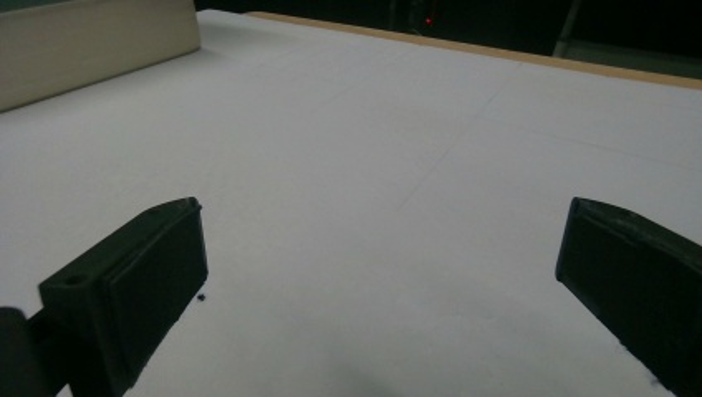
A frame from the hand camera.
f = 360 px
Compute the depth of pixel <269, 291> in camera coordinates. About 16.3 centimeters.
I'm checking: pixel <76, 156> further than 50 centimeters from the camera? No.
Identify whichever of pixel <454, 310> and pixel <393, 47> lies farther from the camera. Pixel <393, 47>.
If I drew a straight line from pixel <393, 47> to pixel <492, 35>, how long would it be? About 129.8 centimeters.
